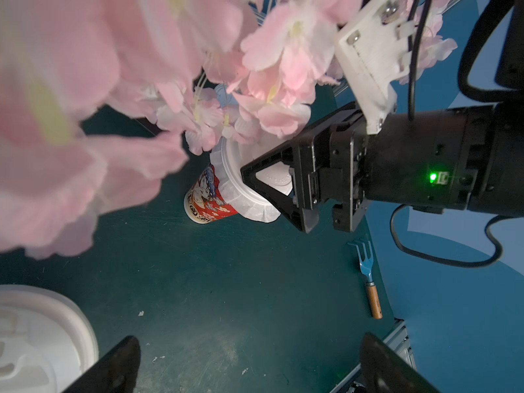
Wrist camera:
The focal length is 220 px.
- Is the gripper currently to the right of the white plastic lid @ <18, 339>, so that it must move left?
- yes
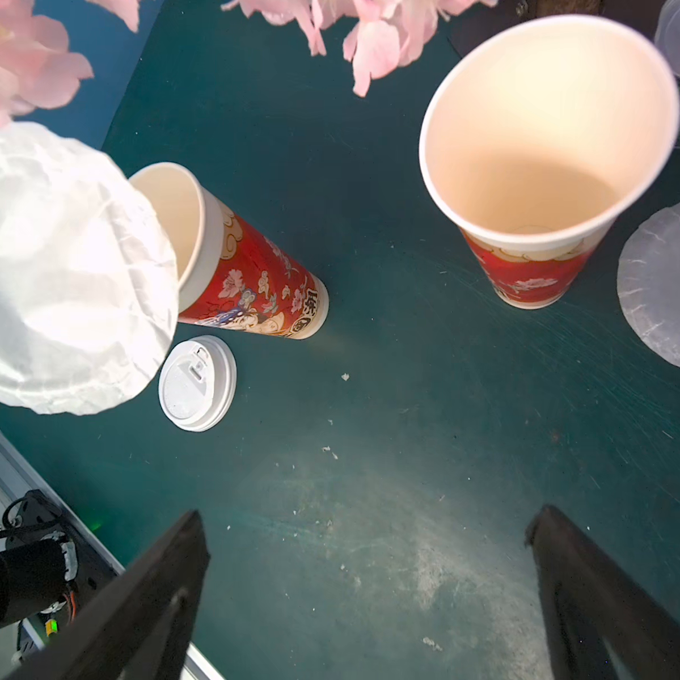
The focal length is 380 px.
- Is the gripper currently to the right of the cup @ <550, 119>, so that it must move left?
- no
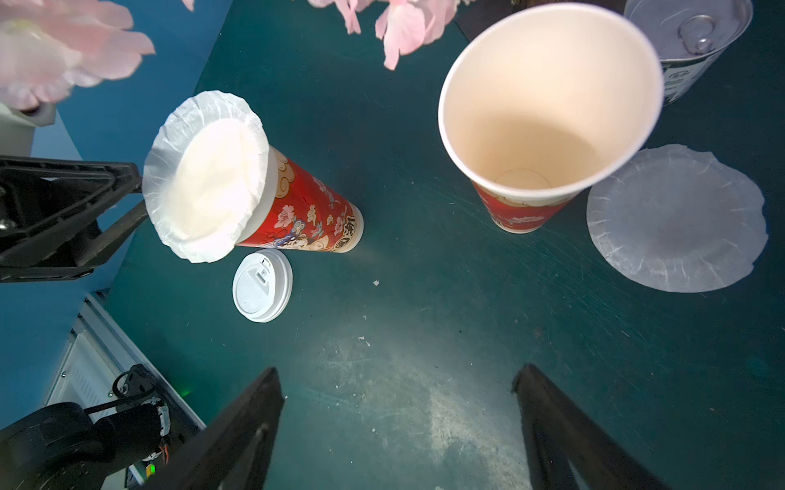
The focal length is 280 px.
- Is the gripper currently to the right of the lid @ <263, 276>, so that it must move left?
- yes
